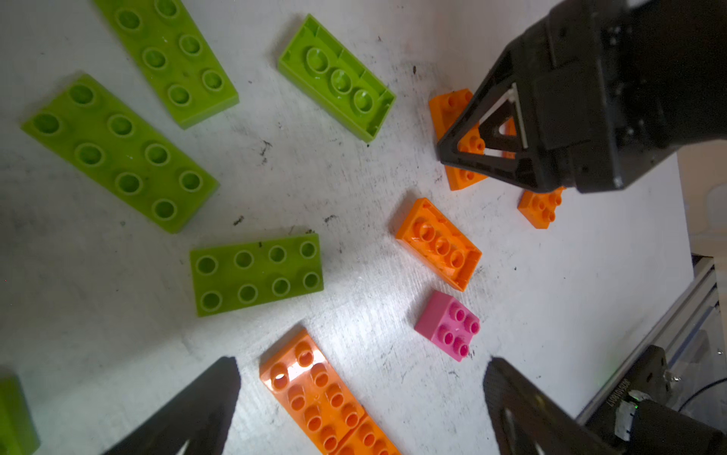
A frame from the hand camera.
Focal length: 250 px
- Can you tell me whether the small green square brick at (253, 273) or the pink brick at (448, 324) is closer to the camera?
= small green square brick
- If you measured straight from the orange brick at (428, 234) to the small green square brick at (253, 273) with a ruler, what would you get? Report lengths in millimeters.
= 111
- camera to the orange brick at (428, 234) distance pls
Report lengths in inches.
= 6.8
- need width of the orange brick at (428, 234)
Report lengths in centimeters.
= 3.3
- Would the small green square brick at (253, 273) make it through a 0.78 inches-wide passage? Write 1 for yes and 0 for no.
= 0
